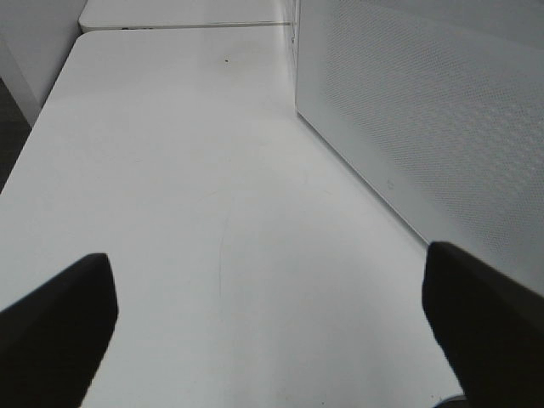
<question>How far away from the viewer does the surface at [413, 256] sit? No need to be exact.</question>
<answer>41 centimeters</answer>
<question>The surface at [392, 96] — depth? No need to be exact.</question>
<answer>37 centimeters</answer>
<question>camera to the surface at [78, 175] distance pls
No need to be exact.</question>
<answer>49 centimeters</answer>
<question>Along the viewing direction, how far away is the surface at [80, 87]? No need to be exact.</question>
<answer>61 centimeters</answer>
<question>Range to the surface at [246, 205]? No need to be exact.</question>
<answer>46 centimeters</answer>
